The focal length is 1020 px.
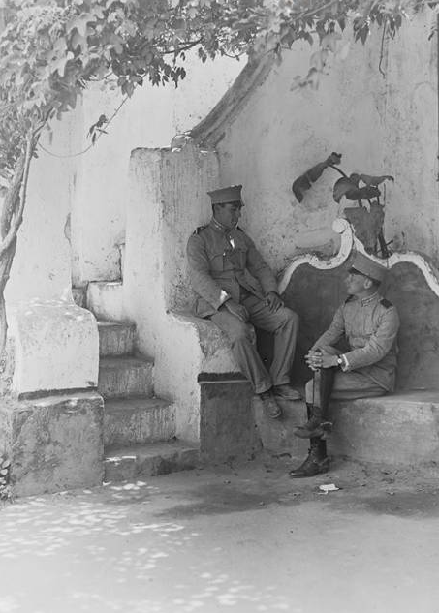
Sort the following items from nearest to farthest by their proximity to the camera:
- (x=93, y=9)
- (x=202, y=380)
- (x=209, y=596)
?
1. (x=209, y=596)
2. (x=93, y=9)
3. (x=202, y=380)

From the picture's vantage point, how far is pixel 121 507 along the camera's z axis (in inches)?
236

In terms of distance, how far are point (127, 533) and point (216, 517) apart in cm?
57

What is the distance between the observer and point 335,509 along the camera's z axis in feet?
19.4

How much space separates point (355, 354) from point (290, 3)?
242 cm

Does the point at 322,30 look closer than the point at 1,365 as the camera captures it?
Yes

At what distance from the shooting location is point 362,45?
7.32m

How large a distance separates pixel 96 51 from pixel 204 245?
202 centimetres

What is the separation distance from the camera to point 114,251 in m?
8.13

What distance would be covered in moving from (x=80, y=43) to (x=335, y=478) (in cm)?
314

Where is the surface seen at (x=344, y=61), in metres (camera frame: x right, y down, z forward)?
(0.91, -1.79, 7.41)

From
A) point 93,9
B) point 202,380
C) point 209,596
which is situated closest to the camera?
point 209,596

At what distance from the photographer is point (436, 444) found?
21.3ft

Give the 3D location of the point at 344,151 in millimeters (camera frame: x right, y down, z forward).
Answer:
(927, -1150, 7542)

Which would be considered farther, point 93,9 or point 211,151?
point 211,151

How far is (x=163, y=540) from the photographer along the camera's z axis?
5398mm

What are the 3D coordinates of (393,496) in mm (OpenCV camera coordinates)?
(1055, 1149, 6156)

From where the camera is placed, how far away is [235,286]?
7.45m

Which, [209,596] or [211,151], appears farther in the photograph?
[211,151]

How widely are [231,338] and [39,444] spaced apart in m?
1.60

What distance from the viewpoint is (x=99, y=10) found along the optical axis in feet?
18.1

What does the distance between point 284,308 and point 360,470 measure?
133 cm

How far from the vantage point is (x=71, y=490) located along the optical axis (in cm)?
629
